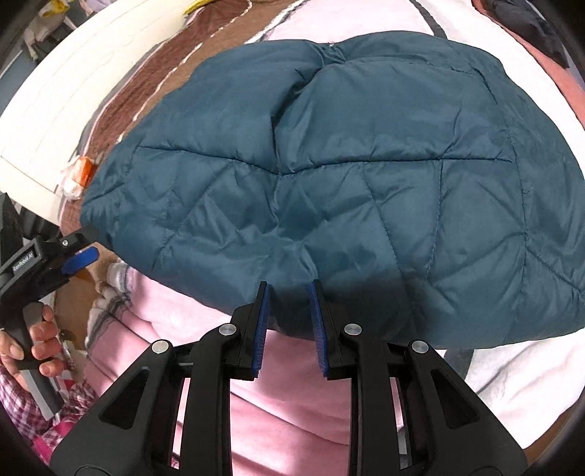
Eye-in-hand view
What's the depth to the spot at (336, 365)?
0.072 meters.
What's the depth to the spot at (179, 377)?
0.064 meters.
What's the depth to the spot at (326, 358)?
0.076 meters.
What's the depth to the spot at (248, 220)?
0.137 meters.
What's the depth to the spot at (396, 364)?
0.068 meters.
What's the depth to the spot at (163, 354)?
0.064 meters.
